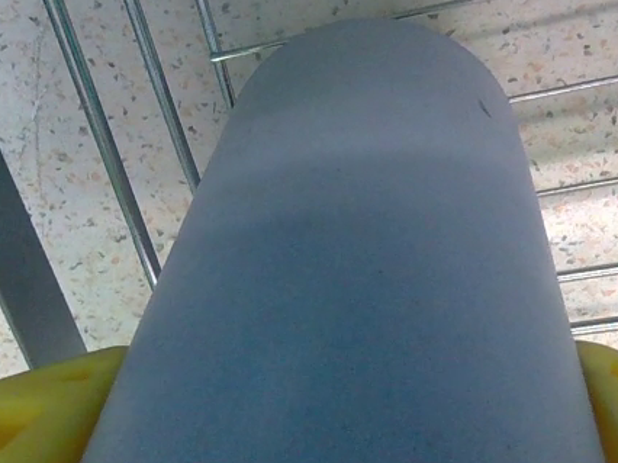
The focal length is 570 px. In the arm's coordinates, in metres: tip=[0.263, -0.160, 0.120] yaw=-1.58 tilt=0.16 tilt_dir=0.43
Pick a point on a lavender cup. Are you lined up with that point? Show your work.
Lavender cup: pixel (347, 304)
Going straight down, the gripper lands at: (364, 167)
Error right in the image ≈ 0.003 m
Error up in the image ≈ 0.027 m, ignoring height (the point only appears below the landing spot because of the viewpoint)
Image right, in the arm's axes = (cos(yaw), sin(yaw)) = (cos(-1.58), sin(-1.58)) = (-0.009, -1.000)
Image up, in the arm's axes = (-sin(yaw), cos(yaw)) = (1.000, -0.009)
Move = error right × image right + error up × image up = 0.003 × (-0.009, -1.000) + 0.027 × (1.000, -0.009) = (0.027, -0.003) m
Target = tip + move = (0.263, -0.160) + (0.027, -0.003) = (0.290, -0.163) m
Distance to move = √(0.027² + (-0.003)²) = 0.027 m
Lined up (within 0.02 m)? 0.027 ≥ 0.02, so no
